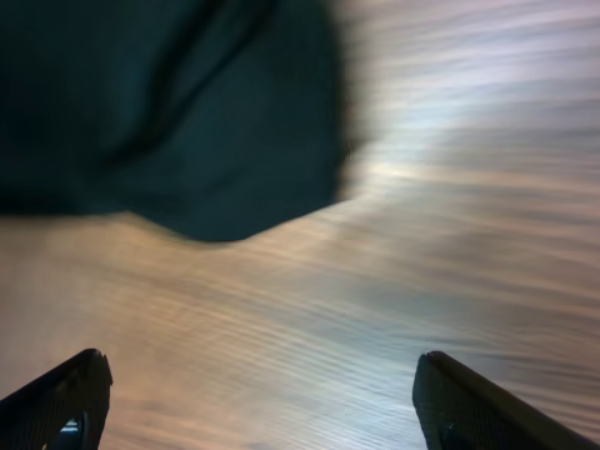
* **the dark fabric @ (58, 106) in-plane end effector correction:** Left: 132 mm, up: 32 mm
* **the dark fabric @ (58, 106) forward separation from the gripper tips along the approach axis:** 194 mm
